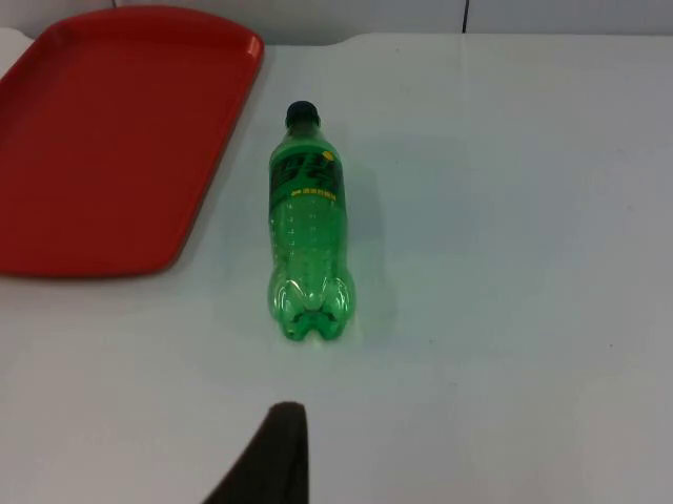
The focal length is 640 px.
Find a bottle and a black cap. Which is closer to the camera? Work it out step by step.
Bottle: at (311, 291), depth ~ 43.9 cm
Black cap: at (302, 110), depth ~ 57.4 cm
Compare the depths: 43.9 < 57.4
Closer: bottle
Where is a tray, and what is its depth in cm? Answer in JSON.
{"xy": [122, 102], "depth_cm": 65.4}
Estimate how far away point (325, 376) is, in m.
0.444
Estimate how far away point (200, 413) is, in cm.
42.8
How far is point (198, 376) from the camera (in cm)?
44.6
